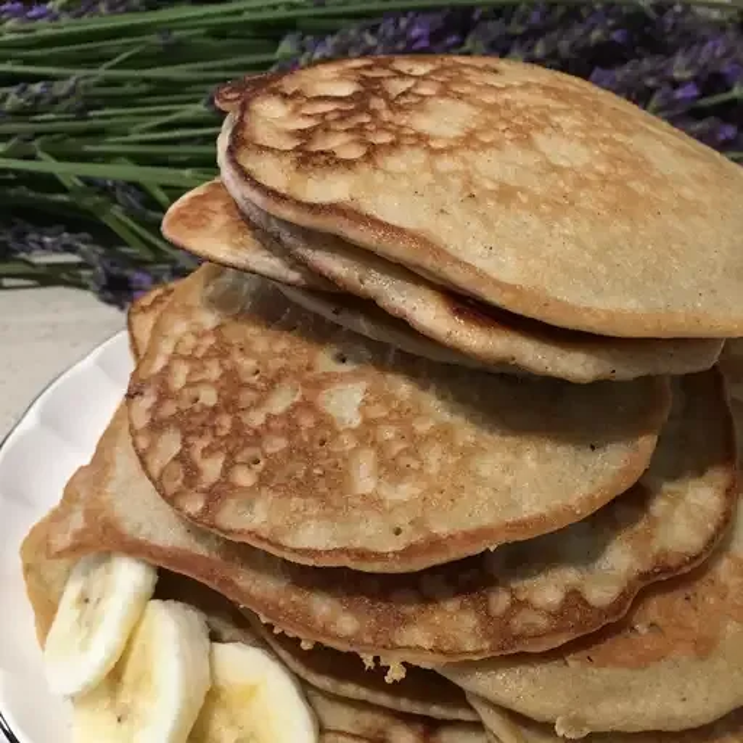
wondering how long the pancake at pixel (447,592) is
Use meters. Looks like 0.141 meters.
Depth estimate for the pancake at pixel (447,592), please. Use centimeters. I'd estimate 30.5 centimeters.
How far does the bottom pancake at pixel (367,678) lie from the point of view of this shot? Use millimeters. Approximately 319 millimeters.
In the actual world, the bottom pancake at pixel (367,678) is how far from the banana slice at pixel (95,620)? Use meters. About 0.060 meters apart.
